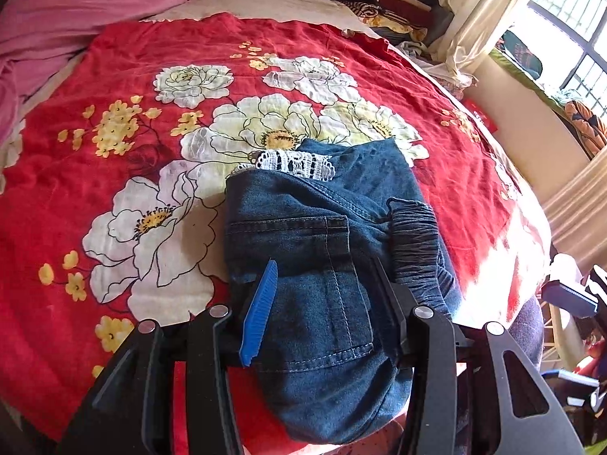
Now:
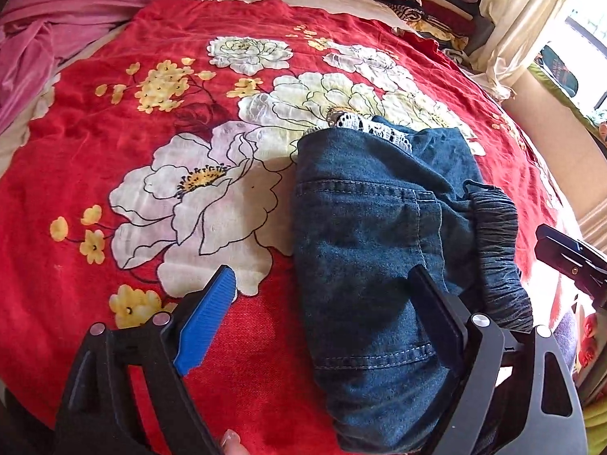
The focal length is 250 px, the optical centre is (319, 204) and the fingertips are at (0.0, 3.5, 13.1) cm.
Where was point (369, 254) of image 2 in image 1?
[285, 278]
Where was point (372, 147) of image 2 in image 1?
[281, 185]
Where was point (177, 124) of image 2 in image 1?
[129, 168]
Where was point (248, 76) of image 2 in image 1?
[190, 109]
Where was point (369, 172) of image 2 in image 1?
[280, 209]
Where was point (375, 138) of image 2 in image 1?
[284, 176]
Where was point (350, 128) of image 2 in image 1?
[264, 168]
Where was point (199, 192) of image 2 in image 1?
[152, 234]
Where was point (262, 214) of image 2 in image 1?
[202, 248]
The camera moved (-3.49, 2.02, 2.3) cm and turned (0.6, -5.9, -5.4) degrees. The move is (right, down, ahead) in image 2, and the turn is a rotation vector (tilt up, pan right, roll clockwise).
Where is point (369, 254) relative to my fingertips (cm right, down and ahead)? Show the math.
Match in image 1: (285, 278)
Lens distortion: small
Corrected for the turn = (285, 278) rotated by (-0.6, 5.9, 5.4) degrees = (304, 278)
Parallax in x = 304 - 369 = -65 px
Pixels from centre = 304 - 319 = -15 px
Depth = (focal length * move right - pixels from centre * move ahead) / parallax = (250 * (-3.49) - (-15) * 2.3) / (-65) = (-872.5 - (-34.5)) / (-65) = -838 / (-65) = 12.9 cm
Right of the camera = (x - centre x) * depth / focal length = (369 - 319) * 12.9 / 250 = 2.6 cm
Down from the camera = (y - centre y) * depth / focal length = (254 - 204) * 12.9 / 250 = 2.6 cm
From the fingertips = (right, down, depth) - fingertips = (2.6, 2.6, 12.9) - (0.0, 3.5, 13.1) = (2.6, -0.9, -0.2) cm
Between the fingers? maybe
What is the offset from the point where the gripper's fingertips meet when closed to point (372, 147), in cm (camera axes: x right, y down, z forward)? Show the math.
Match in image 1: (281, 185)
Lens distortion: small
Corrected for the turn = (281, 185) rotated by (-0.6, 5.9, 5.4) degrees = (309, 186)
Parallax in x = 309 - 372 = -63 px
Pixels from centre = 309 - 319 = -10 px
Depth = (focal length * move right - pixels from centre * move ahead) / parallax = (250 * (-3.49) - (-10) * 2.3) / (-63) = (-872.5 - (-23)) / (-63) = -849.5 / (-63) = 13.5 cm
Right of the camera ~ 3.0 cm
Down from the camera ~ -3.2 cm
From the fingertips = (right, down, depth) - fingertips = (3.0, -3.2, 13.5) - (0.0, 3.5, 13.1) = (3.0, -6.7, 0.4) cm
Between the fingers? no
